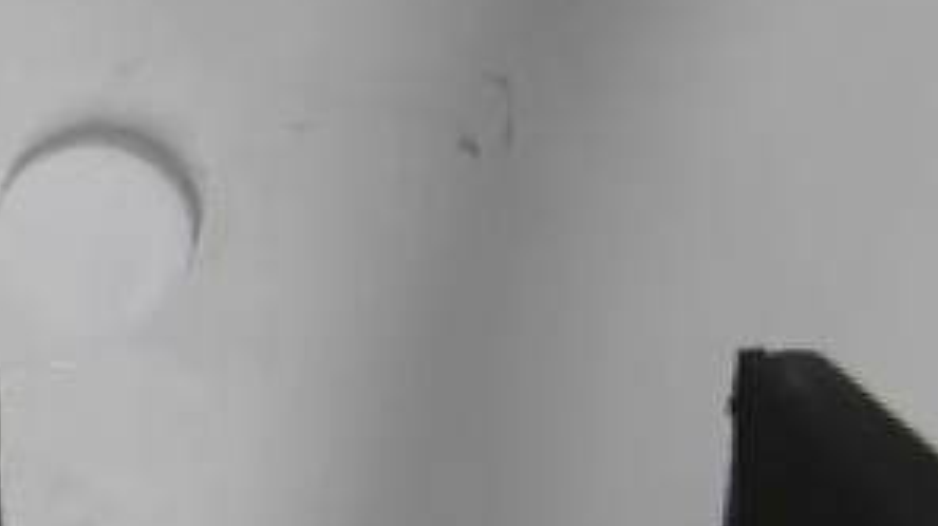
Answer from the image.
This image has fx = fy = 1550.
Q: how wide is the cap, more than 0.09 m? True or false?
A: False.
